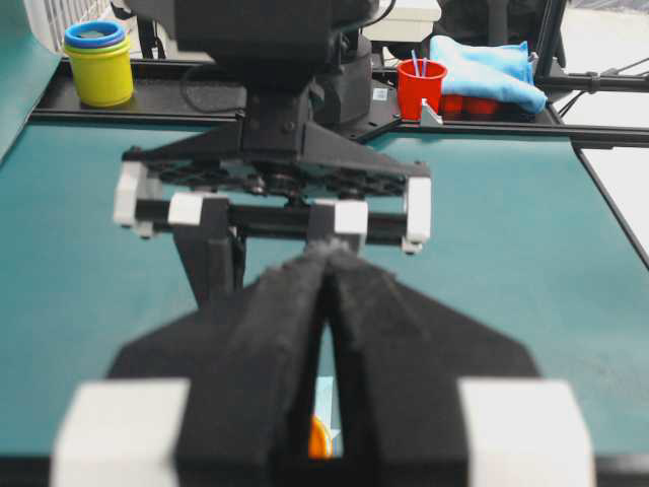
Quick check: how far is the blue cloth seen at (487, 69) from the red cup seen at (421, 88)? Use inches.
Around 4.9 in.
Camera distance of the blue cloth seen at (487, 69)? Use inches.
Around 32.5 in.
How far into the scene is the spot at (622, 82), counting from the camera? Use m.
Around 0.918 m.
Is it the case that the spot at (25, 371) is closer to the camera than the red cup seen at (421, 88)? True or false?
True.
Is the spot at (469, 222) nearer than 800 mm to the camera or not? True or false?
True.
